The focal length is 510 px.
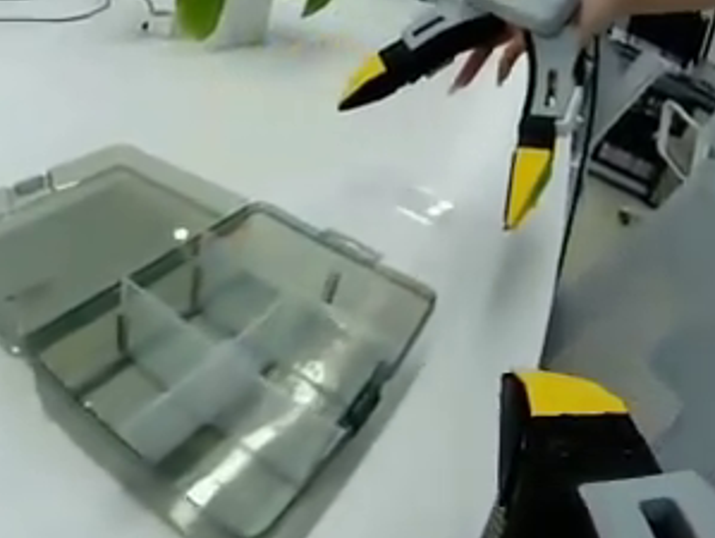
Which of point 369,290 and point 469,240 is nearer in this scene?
point 369,290

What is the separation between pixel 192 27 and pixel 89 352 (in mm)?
521

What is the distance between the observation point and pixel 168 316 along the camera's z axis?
0.628ft

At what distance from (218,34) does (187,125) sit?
262 mm

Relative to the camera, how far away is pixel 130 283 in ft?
0.634

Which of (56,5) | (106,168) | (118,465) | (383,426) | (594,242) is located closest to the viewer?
(118,465)

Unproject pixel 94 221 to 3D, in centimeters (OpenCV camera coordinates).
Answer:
(-14.6, -2.3, 25.5)

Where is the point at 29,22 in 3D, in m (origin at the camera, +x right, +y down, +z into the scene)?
(-0.464, -0.344, 0.547)

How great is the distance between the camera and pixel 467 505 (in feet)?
0.717

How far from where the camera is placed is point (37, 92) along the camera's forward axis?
1.296 feet

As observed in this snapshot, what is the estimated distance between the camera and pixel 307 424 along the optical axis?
0.179 meters

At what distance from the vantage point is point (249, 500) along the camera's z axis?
0.628ft

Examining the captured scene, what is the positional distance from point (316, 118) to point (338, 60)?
255 mm

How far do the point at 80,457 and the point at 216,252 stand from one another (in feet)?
0.423

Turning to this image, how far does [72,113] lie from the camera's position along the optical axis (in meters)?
0.384

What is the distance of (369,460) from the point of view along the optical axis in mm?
226

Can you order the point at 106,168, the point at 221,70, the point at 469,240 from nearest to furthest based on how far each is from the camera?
the point at 106,168, the point at 469,240, the point at 221,70

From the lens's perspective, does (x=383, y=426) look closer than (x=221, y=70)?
Yes

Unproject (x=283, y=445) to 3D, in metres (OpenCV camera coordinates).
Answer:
(-0.029, 0.081, 0.218)

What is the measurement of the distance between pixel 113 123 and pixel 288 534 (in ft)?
1.198

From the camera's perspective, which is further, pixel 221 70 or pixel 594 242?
pixel 594 242

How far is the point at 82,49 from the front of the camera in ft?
1.683

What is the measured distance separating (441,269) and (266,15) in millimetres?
510
